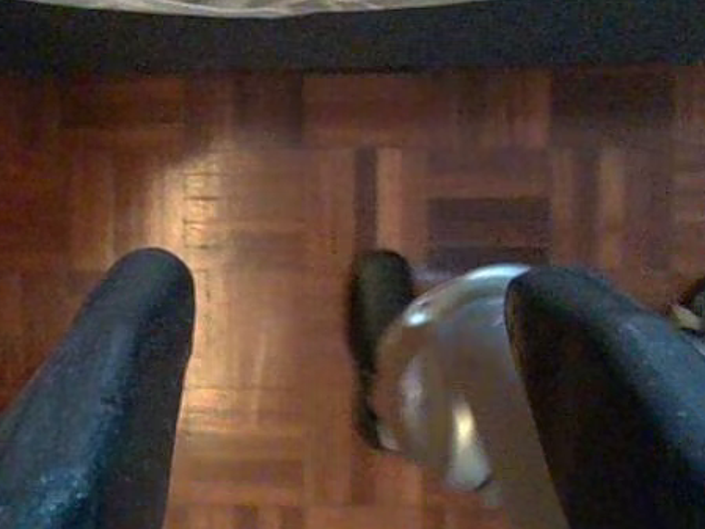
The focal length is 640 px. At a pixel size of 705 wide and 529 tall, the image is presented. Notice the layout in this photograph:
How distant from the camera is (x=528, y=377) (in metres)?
0.10

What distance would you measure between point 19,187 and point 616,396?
0.69 meters

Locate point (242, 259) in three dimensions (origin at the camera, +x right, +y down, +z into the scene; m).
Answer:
(-0.115, -0.005, 0.655)

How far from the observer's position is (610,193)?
0.67 m

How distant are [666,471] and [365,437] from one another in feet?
2.05

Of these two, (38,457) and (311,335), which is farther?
(311,335)

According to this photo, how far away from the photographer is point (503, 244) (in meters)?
0.67

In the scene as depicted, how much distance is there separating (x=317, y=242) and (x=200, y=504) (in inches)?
12.21

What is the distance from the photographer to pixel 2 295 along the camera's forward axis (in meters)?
0.65

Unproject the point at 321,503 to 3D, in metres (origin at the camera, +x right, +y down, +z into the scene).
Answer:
(-0.035, 0.253, 0.679)

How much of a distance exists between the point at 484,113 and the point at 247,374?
1.190 ft

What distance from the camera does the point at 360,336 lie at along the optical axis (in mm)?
643

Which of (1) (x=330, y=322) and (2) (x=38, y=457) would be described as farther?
(1) (x=330, y=322)

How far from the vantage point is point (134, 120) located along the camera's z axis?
640 millimetres

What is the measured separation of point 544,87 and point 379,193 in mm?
198

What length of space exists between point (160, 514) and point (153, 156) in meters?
0.61

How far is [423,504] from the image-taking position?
680 mm

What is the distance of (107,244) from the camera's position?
0.65 metres

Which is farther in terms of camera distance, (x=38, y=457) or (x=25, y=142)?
(x=25, y=142)

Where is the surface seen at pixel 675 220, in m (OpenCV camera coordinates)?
(0.329, -0.045, 0.673)

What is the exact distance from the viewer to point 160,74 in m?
0.63
